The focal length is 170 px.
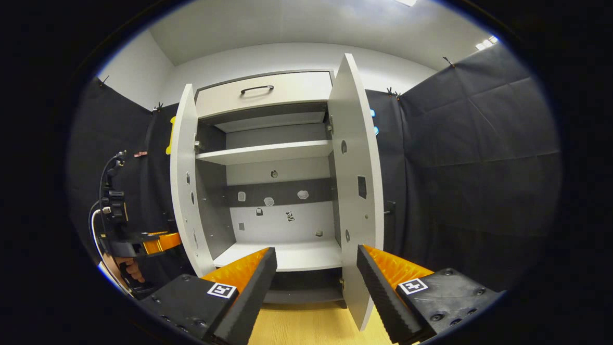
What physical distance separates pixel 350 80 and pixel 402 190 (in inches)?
38.59

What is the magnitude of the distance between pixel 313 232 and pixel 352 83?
72.7cm

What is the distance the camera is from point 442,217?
68.7cm

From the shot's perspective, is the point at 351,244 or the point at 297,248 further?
the point at 297,248

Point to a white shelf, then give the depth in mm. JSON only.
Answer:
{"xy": [266, 151], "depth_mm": 527}

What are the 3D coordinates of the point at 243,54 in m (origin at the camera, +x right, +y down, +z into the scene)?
(-0.602, -1.238, 1.088)

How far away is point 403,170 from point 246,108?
1.021 metres

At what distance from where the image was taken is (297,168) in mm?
773

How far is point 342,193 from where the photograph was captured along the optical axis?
1.391ft

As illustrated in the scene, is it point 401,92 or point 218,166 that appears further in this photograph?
point 401,92

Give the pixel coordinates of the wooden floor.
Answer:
(313, 328)

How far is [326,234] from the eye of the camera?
767mm

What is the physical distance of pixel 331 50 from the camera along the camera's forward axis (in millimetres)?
1154

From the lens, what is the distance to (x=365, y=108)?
9.21 inches

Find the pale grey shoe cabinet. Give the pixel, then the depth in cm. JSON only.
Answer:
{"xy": [271, 89], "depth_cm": 47.5}

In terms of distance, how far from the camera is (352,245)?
35.1 centimetres

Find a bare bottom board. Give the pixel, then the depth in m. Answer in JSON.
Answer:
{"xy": [286, 255], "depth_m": 0.592}

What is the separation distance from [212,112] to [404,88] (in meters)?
1.439

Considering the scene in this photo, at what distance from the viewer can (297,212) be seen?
0.765 m

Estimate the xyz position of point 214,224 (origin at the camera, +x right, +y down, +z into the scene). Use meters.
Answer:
(-0.362, 0.229, 0.554)

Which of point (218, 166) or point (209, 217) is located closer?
point (209, 217)
